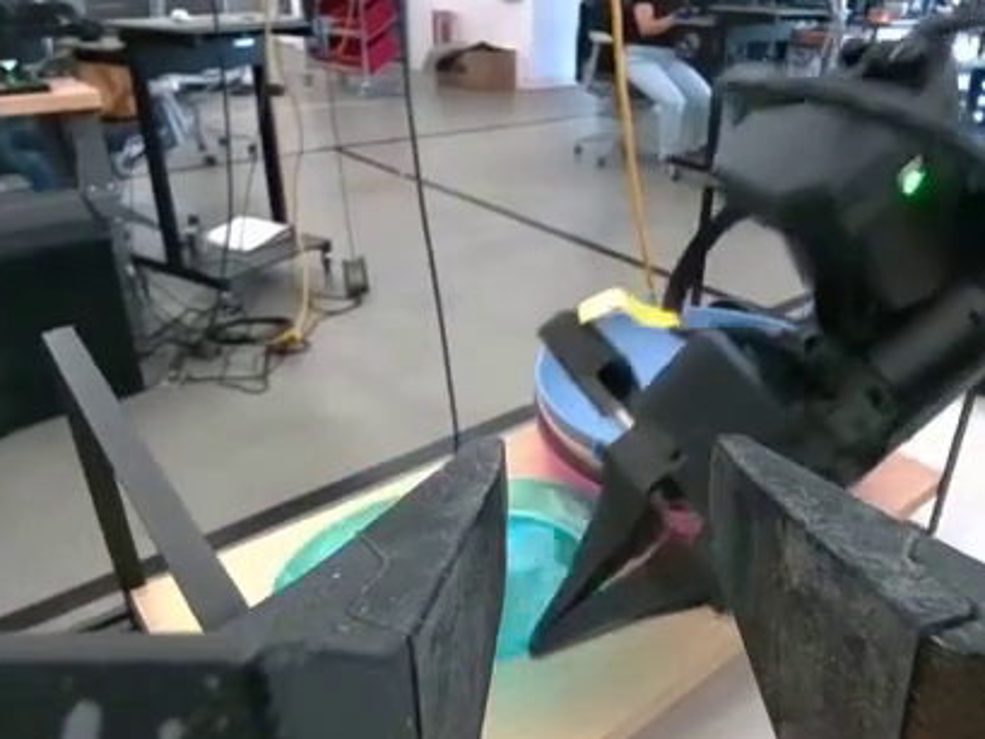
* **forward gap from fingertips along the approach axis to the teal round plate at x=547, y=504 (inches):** 10
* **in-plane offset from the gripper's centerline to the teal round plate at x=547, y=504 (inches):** 0 left; 6 down
